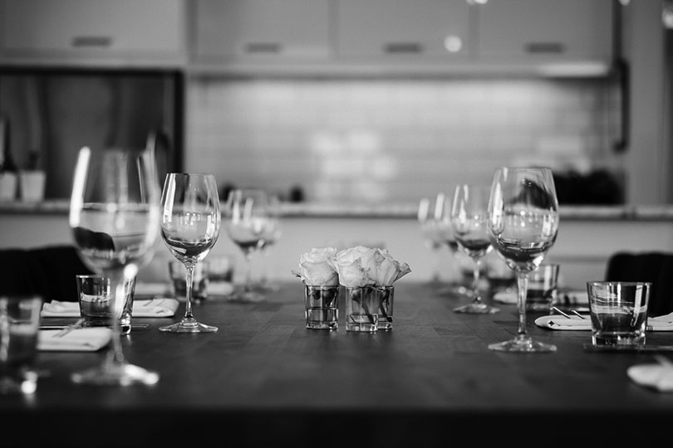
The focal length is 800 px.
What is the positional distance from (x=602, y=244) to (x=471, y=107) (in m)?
1.75

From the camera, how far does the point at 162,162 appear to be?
4289 mm

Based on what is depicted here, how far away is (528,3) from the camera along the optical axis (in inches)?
170

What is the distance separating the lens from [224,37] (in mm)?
4387

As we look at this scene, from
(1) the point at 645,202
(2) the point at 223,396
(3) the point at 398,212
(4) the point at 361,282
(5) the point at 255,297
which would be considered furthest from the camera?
(1) the point at 645,202

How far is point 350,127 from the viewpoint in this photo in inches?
188

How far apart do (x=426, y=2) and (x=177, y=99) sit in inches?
56.8

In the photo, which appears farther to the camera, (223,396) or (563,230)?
(563,230)

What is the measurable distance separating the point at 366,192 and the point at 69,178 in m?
1.67

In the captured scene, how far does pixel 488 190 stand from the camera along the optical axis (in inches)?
58.7

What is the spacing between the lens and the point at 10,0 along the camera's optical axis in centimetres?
432

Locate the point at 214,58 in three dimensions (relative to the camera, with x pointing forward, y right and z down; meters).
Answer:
(4.40, -0.67, -0.91)

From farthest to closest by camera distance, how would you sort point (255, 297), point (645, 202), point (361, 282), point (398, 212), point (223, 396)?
point (645, 202), point (398, 212), point (255, 297), point (361, 282), point (223, 396)

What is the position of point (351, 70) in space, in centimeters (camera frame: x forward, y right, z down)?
(443, 8, -85)

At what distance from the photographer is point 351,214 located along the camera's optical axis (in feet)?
10.3

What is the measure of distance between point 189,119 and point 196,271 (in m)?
3.23

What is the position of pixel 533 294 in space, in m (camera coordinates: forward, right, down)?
(1.43, 0.35, 0.13)

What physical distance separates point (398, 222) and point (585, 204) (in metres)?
1.53

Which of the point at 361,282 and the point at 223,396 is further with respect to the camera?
the point at 361,282

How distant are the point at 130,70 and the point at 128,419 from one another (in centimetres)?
396

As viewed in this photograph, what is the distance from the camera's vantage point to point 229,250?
10.6 feet

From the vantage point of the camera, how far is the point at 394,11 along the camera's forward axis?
14.3ft

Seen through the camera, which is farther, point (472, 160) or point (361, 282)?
point (472, 160)
